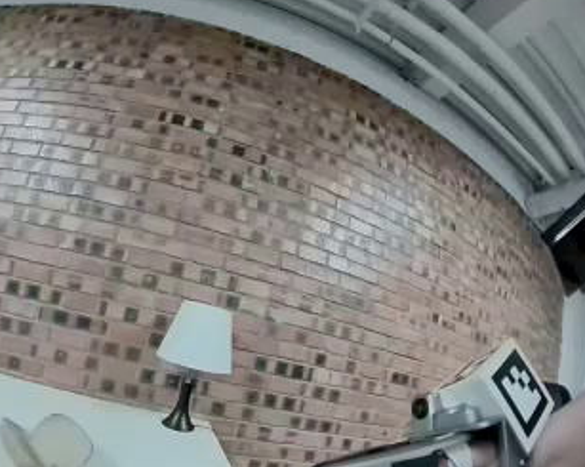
Operator: Along the viewing direction, how far away is the spot at column 44, row 448, in cm?
Robot: 26.3
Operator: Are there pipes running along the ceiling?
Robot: Yes, there are.
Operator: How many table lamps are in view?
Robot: One lamp.
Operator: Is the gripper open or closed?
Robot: It can't be told from this photo, because the gripper's jaws aren't clearly in view.
